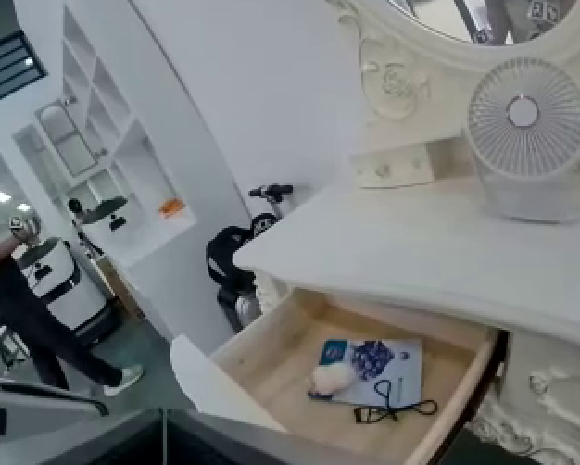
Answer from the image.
How far does the camera sit from point [173, 165], in metres?
The estimated depth of point [173, 165] from the camera is 1.091 m.
The drawer seen at [295, 365] — depth, in metres?
In camera coordinates, the drawer seen at [295, 365] has a depth of 0.444 m.
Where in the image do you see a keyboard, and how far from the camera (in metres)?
I don't see a keyboard.
